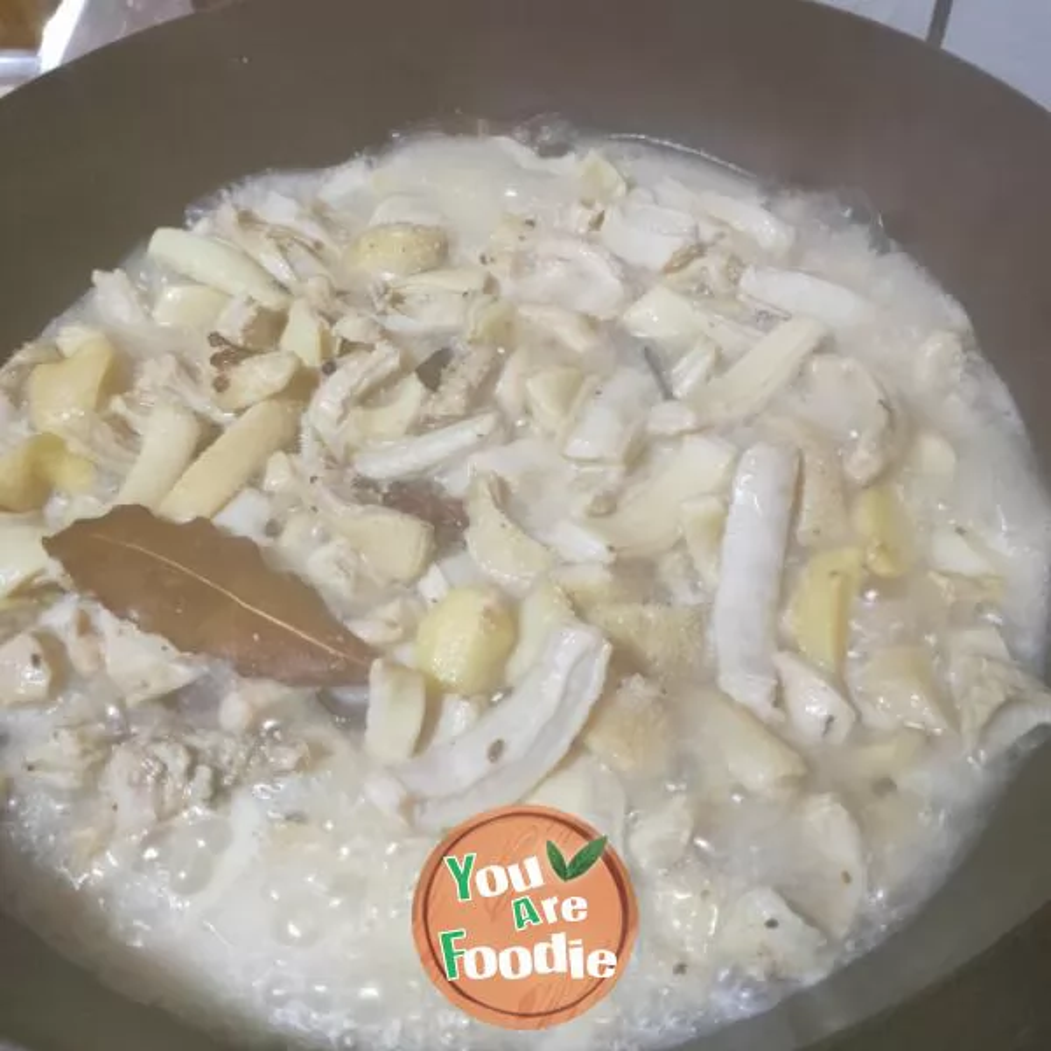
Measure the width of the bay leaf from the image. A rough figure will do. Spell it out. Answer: Twenty-four millimetres
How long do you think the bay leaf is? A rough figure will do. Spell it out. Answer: Sixty-five millimetres
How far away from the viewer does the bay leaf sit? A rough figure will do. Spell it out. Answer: Three hundred seventy-seven millimetres
